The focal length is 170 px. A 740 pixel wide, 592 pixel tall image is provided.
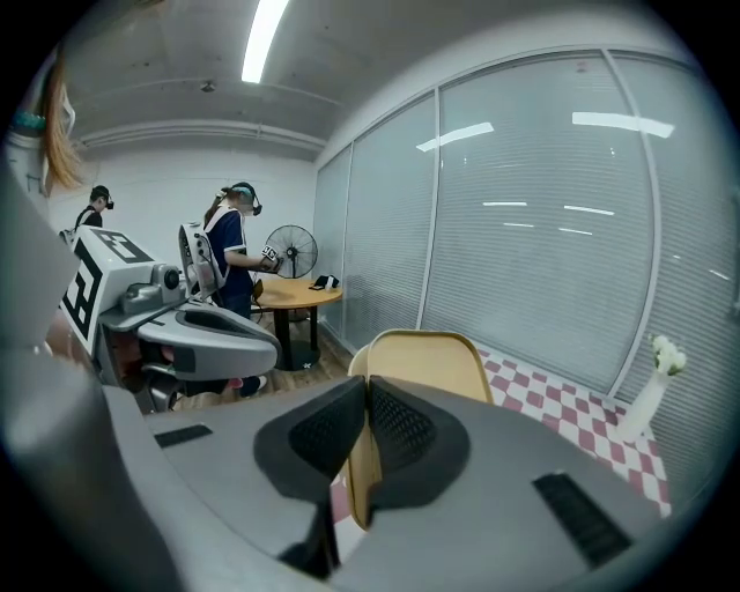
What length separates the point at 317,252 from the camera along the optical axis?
8.357 feet

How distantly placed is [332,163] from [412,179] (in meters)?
1.567

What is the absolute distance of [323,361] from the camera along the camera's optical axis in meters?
1.712

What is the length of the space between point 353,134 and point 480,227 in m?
1.837

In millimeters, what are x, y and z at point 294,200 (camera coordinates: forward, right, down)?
(2496, -1203, -1468)

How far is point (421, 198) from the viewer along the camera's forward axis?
1.011 meters

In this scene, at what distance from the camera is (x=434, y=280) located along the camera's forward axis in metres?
1.004

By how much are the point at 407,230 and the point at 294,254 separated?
1.923m

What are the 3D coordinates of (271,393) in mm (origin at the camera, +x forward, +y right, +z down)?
(1184, -791, 823)

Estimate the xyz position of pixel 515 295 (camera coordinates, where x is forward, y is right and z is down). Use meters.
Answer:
(0.647, 0.651, 0.016)

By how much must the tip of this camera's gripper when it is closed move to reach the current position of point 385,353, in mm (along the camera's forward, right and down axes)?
(20, 19, -7)

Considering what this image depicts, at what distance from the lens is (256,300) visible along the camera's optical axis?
112.5cm

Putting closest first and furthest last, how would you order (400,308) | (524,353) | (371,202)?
(524,353) → (400,308) → (371,202)

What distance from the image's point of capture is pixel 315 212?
2.579 metres

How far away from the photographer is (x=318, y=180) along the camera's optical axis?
7.993 feet

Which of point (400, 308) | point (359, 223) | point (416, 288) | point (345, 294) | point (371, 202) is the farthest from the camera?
point (345, 294)

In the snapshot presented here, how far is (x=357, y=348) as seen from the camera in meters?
1.794

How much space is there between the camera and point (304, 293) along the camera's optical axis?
4.852ft

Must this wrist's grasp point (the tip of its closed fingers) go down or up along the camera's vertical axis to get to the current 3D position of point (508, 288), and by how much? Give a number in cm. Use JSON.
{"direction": "up", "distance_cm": 6.8}

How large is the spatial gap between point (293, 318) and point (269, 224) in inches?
59.43

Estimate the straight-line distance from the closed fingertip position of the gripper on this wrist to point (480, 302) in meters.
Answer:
0.883

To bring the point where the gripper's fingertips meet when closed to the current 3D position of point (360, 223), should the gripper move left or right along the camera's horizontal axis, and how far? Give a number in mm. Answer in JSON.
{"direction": "left", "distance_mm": 79}

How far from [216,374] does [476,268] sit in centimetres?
96.3

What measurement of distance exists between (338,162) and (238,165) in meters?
1.613

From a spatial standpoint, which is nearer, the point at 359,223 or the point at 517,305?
the point at 517,305

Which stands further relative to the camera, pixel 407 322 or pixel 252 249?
pixel 252 249

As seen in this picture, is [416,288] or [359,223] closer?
[416,288]
